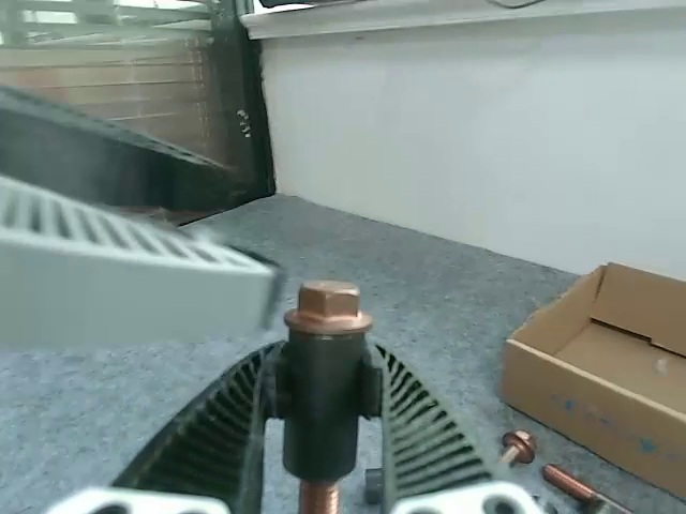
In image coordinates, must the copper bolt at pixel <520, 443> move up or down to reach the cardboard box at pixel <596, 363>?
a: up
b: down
a

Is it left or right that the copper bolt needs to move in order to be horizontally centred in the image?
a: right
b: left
b

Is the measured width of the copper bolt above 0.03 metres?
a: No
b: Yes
a

